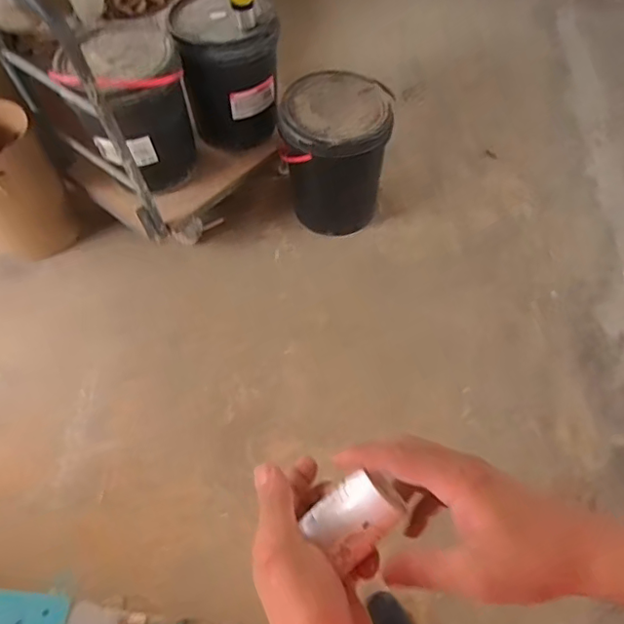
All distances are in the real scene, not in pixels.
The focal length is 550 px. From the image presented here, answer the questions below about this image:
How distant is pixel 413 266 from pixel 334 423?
503 millimetres

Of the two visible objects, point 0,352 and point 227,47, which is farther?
point 0,352

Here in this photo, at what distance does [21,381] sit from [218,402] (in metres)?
0.55

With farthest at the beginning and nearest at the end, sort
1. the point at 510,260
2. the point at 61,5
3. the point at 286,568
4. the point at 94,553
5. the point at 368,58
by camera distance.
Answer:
the point at 368,58
the point at 61,5
the point at 510,260
the point at 94,553
the point at 286,568

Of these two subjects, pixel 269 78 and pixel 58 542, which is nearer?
pixel 58 542

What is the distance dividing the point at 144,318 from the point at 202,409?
0.32 meters

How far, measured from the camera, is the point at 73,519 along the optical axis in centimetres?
132.7

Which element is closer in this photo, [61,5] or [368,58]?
[61,5]

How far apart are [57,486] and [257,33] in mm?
1248

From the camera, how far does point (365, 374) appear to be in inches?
59.37

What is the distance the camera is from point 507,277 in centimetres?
141.3

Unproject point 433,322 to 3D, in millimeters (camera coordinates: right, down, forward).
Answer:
(329, 28, 1504)

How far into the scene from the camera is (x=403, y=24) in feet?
7.02

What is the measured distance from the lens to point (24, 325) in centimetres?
162.2

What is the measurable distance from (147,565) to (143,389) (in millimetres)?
438

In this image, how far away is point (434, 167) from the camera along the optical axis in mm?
1803

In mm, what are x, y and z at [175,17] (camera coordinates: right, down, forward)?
(-364, -790, 1484)

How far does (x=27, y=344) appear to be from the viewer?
1589 millimetres

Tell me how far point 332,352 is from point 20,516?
0.88 m

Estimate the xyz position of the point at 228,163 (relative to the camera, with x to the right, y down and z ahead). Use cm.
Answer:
(-24.8, -44.2, 164.7)

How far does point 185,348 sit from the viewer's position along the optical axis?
1.55 metres

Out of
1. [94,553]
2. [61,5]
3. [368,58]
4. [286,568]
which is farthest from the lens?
[368,58]

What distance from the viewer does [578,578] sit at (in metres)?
0.30
